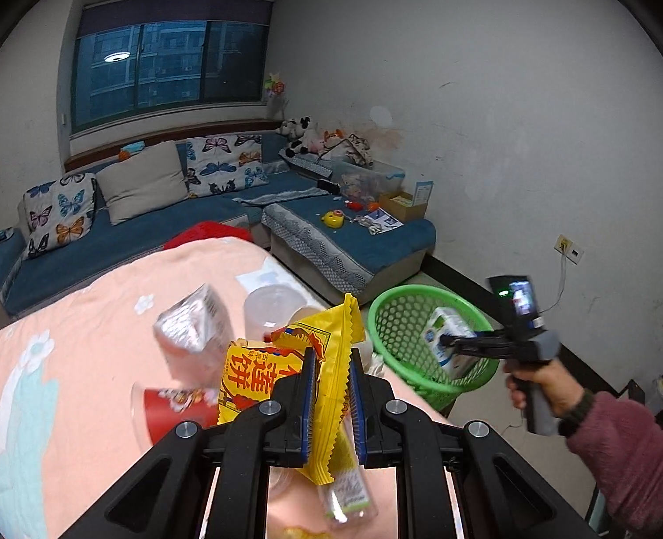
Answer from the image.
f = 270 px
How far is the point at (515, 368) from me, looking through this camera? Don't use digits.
twenty-five centimetres
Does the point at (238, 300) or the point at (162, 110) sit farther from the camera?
the point at (162, 110)
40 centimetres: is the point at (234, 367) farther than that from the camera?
no
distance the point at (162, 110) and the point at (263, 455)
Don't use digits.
two hundred seventy-seven centimetres
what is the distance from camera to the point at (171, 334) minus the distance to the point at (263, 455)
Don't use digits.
fifteen centimetres
